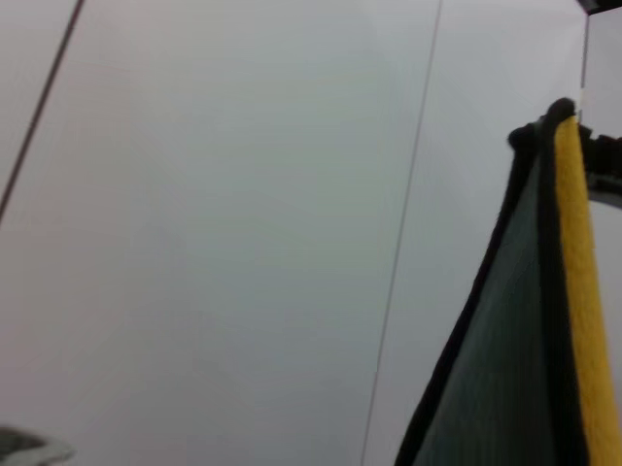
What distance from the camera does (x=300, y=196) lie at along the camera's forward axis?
1.679 ft

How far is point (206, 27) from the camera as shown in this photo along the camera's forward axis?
1.462ft

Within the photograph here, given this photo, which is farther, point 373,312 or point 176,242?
point 373,312

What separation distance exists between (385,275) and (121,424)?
0.965 ft

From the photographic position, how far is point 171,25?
421 mm

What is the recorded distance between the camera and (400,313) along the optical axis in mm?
598

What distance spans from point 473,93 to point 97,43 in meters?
0.50

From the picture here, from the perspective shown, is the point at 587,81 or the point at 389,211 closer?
the point at 389,211

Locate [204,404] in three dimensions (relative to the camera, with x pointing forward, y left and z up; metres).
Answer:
(0.429, 0.072, -0.122)

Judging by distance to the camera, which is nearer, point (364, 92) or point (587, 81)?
point (364, 92)

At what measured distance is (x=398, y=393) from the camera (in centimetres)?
58.4

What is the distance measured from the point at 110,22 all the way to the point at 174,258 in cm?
16.1

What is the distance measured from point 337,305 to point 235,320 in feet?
0.38

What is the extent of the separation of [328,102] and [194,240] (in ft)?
0.65

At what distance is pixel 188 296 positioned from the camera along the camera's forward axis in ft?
1.39

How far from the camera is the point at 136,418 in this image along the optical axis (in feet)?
1.29

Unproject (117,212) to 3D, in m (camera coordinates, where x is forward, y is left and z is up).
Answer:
(0.391, 0.123, 0.016)

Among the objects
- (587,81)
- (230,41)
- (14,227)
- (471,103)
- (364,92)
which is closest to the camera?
(14,227)

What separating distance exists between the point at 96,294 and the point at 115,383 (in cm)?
5.9

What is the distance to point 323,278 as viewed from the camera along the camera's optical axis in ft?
1.72

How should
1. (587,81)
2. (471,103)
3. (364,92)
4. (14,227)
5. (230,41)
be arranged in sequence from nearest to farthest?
1. (14,227)
2. (230,41)
3. (364,92)
4. (471,103)
5. (587,81)

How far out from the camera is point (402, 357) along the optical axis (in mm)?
594

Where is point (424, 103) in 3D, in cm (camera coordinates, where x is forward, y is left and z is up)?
(66.1, -13.3, 14.8)
